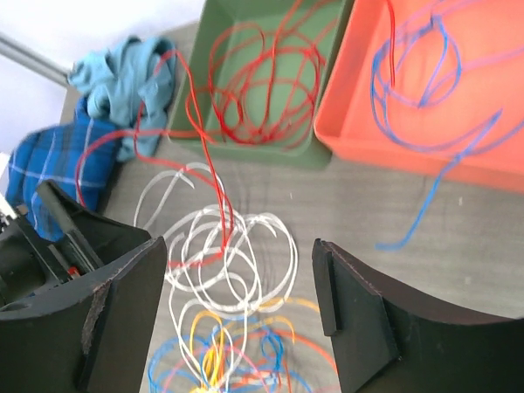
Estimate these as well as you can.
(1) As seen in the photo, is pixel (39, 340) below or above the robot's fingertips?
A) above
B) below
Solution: B)
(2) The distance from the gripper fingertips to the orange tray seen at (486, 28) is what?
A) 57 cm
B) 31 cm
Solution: B)
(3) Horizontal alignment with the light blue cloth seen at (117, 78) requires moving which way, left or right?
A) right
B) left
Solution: B)
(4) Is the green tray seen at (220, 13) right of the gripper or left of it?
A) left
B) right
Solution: A)
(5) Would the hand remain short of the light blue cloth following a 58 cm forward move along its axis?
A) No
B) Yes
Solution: A)
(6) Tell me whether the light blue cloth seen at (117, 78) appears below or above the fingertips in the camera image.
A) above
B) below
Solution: A)
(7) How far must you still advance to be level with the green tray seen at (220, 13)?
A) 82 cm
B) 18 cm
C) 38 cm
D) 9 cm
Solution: C)
